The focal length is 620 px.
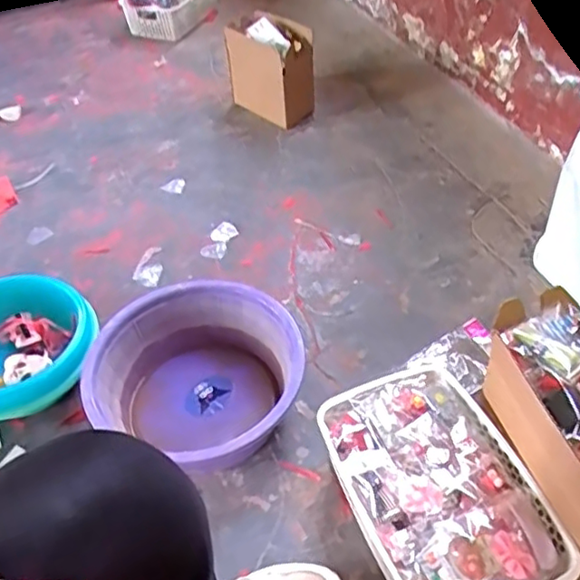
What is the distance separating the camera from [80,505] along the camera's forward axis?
1.047 feet

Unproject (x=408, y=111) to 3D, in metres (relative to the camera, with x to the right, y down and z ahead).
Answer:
(0.277, -0.418, 1.445)

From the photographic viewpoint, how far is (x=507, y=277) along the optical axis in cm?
103.6

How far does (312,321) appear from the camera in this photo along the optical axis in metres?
0.994

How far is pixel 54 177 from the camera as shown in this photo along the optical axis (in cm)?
133.5

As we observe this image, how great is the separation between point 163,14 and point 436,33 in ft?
2.229

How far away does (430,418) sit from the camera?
75.9cm

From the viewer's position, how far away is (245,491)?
2.684ft

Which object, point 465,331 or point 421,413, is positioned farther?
point 465,331

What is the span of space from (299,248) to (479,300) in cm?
32.8

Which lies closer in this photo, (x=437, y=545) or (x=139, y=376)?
(x=437, y=545)

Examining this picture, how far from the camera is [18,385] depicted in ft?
2.780

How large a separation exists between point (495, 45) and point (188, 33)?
80.5 cm

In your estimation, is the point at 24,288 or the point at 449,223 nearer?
the point at 24,288

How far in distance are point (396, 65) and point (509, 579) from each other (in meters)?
1.245

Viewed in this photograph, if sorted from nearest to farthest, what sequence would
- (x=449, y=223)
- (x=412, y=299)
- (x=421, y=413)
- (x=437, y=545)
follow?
(x=437, y=545)
(x=421, y=413)
(x=412, y=299)
(x=449, y=223)

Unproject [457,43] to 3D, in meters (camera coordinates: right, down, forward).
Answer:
(0.382, -0.564, 1.407)

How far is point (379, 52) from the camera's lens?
5.113 feet

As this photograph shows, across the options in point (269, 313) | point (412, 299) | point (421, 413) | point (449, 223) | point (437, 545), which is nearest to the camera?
point (437, 545)

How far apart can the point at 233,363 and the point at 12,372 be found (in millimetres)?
332

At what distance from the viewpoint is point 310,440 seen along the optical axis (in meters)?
0.851

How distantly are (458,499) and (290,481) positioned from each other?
0.231 m

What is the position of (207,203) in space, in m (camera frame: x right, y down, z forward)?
(-0.165, -0.172, 1.227)
